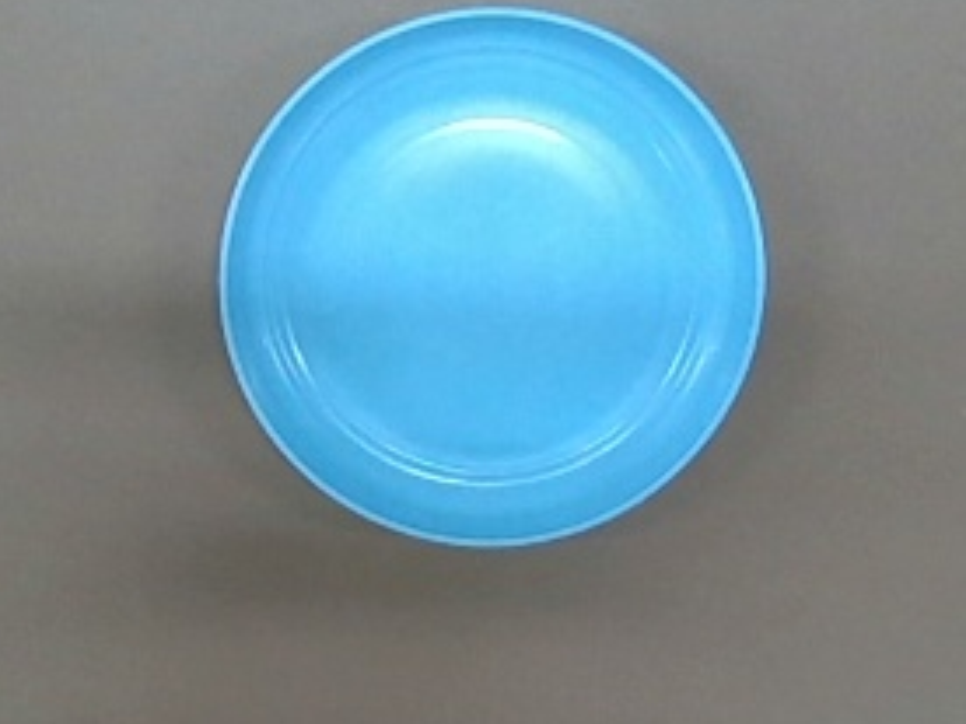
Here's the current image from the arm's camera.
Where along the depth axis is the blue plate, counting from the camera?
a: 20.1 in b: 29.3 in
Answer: a
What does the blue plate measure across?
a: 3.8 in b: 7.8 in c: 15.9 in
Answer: b
